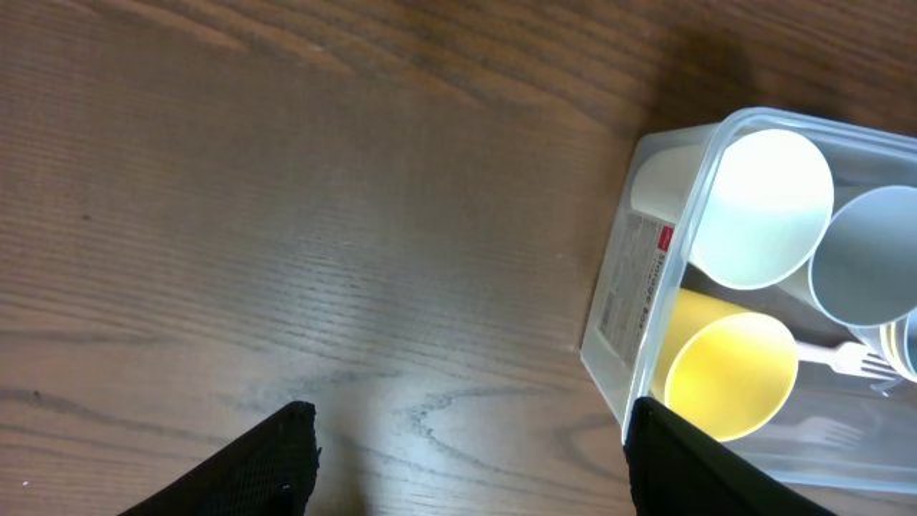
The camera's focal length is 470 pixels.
To aim the arm at the container at pixel x=836, y=442, jog it 31 cm right and 23 cm down.
Relative to the end effector, the white label at pixel x=645, y=242 falls on the right.
The white label at pixel x=645, y=242 lies ahead of the gripper tips, along the gripper axis, by 16 cm.
The axial distance from the jaws to the container at pixel x=836, y=442 is 21 cm.
